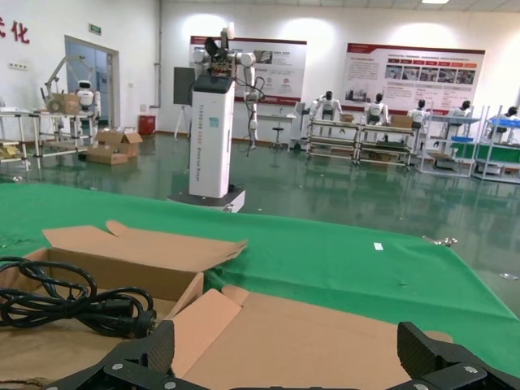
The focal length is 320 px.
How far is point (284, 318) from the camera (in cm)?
43.1
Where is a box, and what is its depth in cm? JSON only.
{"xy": [63, 103], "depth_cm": 446.5}
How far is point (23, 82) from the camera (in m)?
4.520
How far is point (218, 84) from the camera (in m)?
2.430
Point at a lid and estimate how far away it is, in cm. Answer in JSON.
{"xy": [159, 249], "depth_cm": 56.4}
